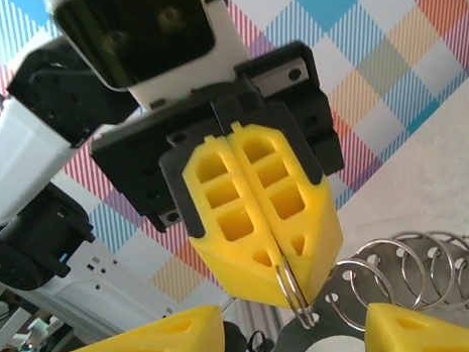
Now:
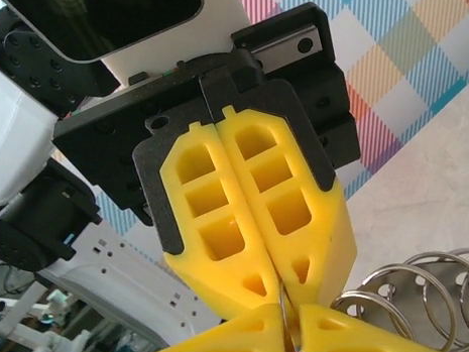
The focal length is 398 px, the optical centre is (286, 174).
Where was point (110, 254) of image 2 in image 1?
[103, 271]
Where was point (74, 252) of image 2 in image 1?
[68, 269]
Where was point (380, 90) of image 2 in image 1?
[360, 112]
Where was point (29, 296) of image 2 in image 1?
[11, 324]
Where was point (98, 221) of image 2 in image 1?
[91, 239]
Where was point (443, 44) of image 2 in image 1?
[416, 69]
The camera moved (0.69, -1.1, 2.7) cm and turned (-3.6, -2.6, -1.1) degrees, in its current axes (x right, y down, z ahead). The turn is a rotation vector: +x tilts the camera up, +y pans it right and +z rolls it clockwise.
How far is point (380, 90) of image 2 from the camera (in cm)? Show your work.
Match in image 1: (360, 112)
Lens distortion: small
Without the rotation = (360, 112) rotated by (3.6, 2.6, 1.1) degrees = (381, 87)
Shift in y = 87 - 90 = -3 px, too small to triangulate
Depth by eye ≈ 76.6 cm
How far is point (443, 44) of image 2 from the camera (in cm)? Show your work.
Match in image 1: (416, 69)
Lens distortion: small
Without the rotation = (416, 69) rotated by (3.6, 2.6, 1.1) degrees = (441, 43)
Shift in x = 441 - 443 = -2 px, too small to triangulate
Depth by eye ≈ 75.9 cm
